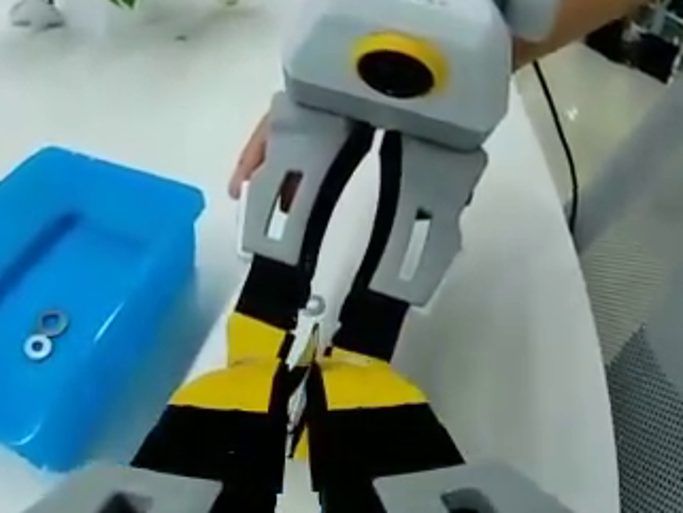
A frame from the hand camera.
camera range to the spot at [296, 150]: 0.163 meters.
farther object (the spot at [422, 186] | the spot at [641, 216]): The spot at [641, 216].
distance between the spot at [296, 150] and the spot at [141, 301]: 0.107 meters.
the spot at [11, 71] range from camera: 0.415 meters.
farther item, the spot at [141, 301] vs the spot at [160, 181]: The spot at [160, 181].
